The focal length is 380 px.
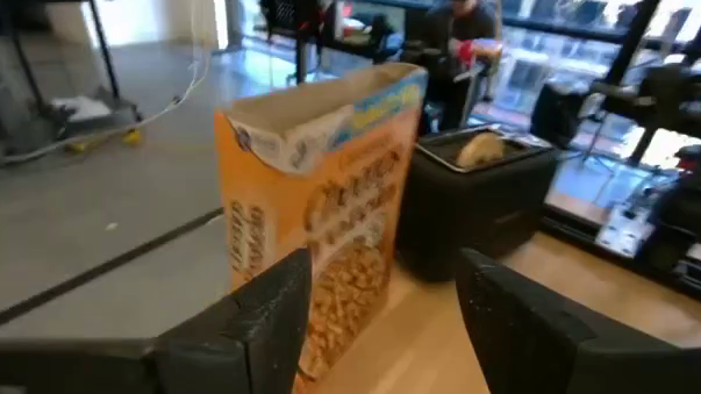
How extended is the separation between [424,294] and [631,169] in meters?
3.289

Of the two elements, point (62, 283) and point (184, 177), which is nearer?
point (62, 283)

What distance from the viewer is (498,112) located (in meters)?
3.412

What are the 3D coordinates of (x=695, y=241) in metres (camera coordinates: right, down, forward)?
(0.495, 0.063, 0.538)

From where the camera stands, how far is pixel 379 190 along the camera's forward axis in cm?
33.8

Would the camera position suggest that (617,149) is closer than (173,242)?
No

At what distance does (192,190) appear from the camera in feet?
7.265

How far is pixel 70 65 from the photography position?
369.8cm

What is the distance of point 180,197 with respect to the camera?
2.136m

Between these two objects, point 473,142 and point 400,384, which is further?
point 473,142

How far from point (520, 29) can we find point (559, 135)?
0.945 m

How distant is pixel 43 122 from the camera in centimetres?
270.6

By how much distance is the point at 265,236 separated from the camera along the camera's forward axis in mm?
239

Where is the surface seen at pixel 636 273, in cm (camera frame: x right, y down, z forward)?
(45.3, 12.2, 59.4)

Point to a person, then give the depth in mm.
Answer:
(466, 26), 2394 mm

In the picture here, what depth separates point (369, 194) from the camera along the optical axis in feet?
1.063

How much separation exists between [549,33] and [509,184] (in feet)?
10.393

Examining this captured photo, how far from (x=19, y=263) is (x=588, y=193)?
3.293m
